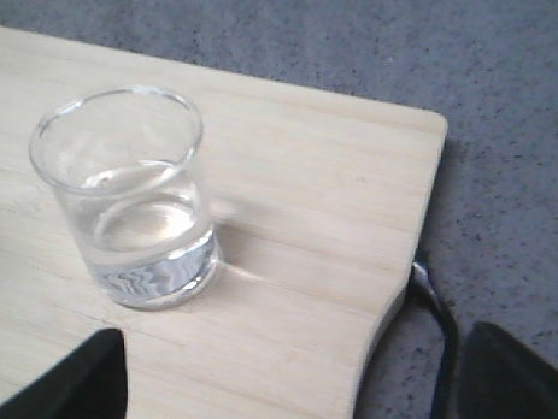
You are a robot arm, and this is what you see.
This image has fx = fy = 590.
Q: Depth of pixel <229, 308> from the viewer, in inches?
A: About 7.9 in.
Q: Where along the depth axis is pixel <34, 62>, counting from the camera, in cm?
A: About 30.9 cm.
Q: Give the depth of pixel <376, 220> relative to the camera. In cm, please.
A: About 22.5 cm.
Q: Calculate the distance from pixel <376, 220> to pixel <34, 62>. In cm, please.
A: About 19.9 cm.
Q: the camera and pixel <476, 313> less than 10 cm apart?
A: No.
